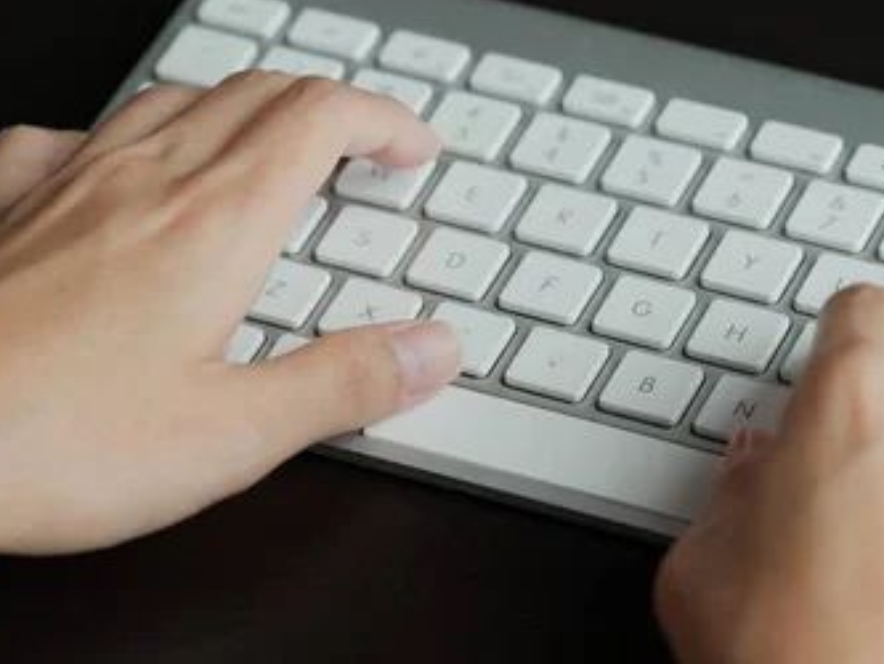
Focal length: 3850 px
Give the depth of the white keyboard key seen at (569, 447) relative to the camera. Give it in mm. Roughly is fine. 759 mm
